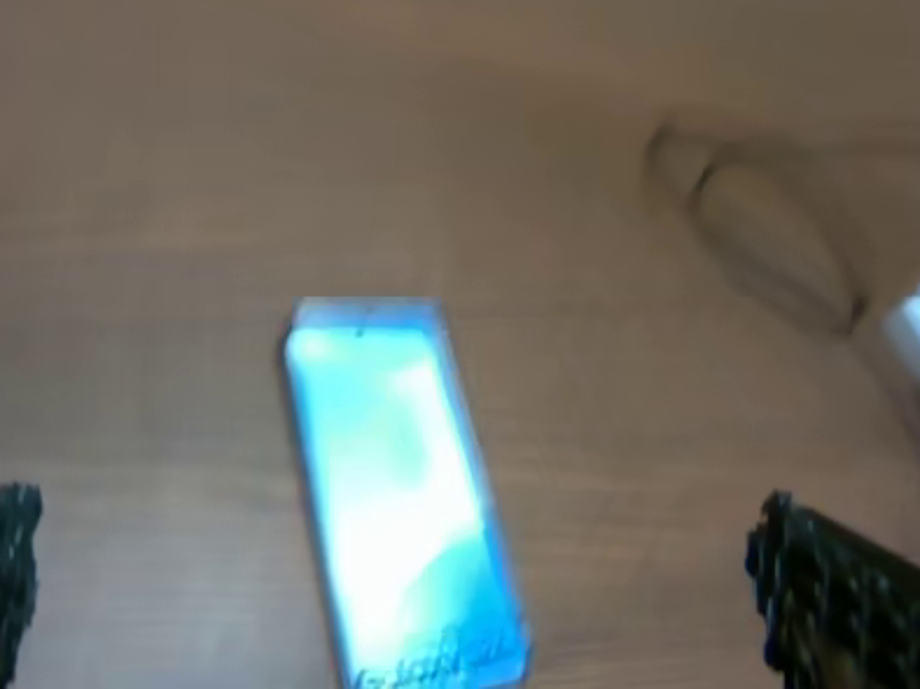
Relative to where the jaws point in the wrist view, the phone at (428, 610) is 6.4 inches down.
To be in line with the phone, the fingertips should slide 0.4 inches right.
In the pointing direction, the distance still to close between the jaws and the phone is 4.9 inches.
